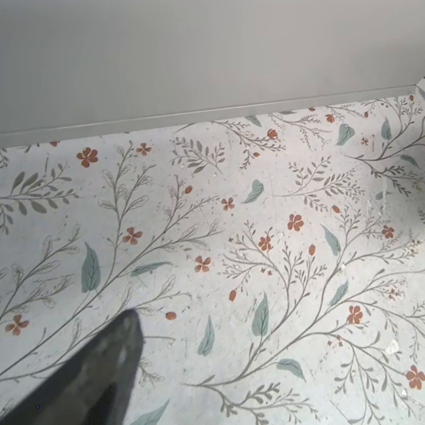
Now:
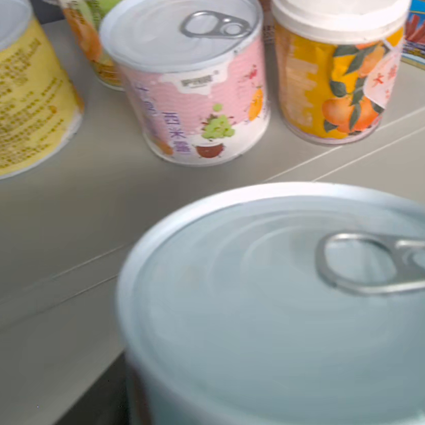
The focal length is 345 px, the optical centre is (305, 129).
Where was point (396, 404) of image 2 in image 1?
moved
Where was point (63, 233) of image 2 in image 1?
out of view
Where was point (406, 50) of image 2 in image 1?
out of view
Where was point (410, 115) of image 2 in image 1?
out of view
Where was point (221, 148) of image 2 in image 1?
out of view
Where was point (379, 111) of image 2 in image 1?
out of view
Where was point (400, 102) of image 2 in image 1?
out of view
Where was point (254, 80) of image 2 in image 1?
out of view
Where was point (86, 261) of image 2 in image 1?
out of view
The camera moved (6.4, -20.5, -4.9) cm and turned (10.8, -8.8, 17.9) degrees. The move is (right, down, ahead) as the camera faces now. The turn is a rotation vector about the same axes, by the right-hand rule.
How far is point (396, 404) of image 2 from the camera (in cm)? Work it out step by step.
In image 1: it moved, so can't triangulate
Depth ≈ 5.4 cm
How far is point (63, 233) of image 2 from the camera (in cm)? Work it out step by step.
In image 1: out of view, so can't triangulate
Depth ≈ 15.9 cm
